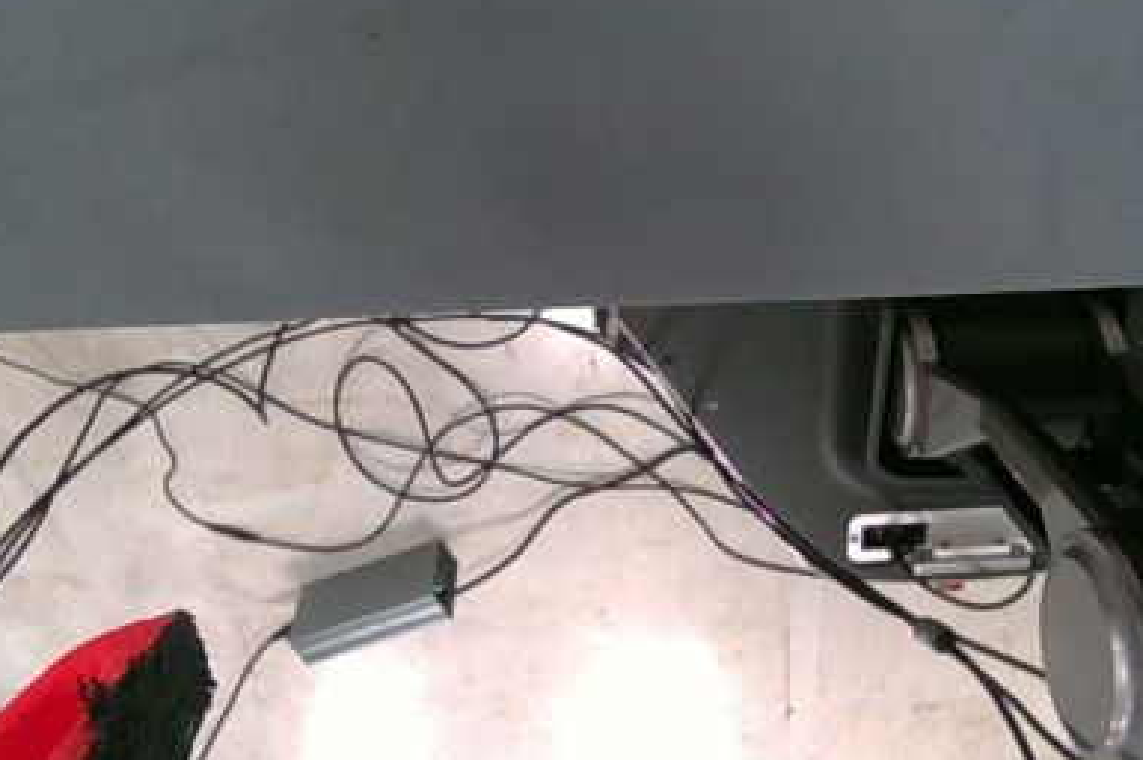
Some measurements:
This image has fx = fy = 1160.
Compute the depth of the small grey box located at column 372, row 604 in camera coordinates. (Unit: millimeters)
1423 mm.
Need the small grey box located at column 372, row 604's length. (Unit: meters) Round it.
0.22 m.
